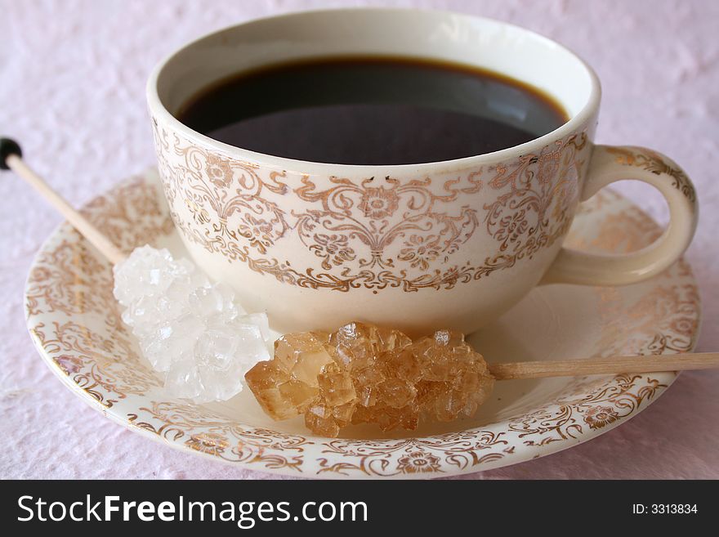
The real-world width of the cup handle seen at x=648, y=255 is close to 2.6 cm.
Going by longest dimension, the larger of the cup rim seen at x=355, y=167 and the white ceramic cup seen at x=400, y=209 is the white ceramic cup.
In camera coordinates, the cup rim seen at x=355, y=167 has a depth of 25.2 cm.
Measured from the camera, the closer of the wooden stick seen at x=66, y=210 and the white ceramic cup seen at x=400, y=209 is the white ceramic cup.
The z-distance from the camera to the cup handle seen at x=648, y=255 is 29.7 cm.
